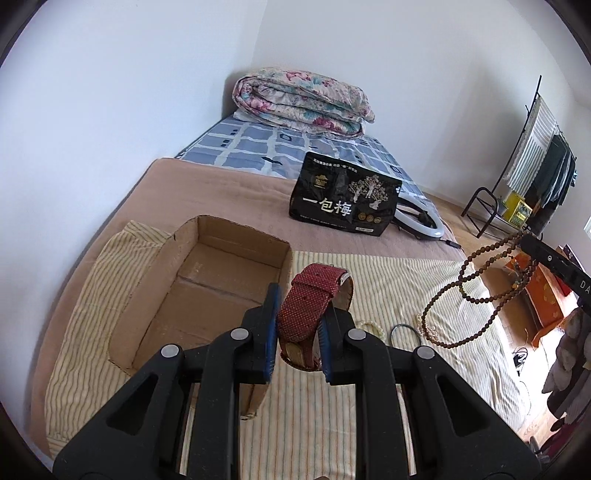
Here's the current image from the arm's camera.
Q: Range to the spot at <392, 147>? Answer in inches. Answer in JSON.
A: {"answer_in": 64.1}
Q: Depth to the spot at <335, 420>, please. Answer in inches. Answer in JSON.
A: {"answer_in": 8.5}
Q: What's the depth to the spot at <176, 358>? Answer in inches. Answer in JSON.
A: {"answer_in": 2.4}
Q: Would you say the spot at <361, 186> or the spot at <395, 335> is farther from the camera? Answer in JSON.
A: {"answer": "spot at <361, 186>"}
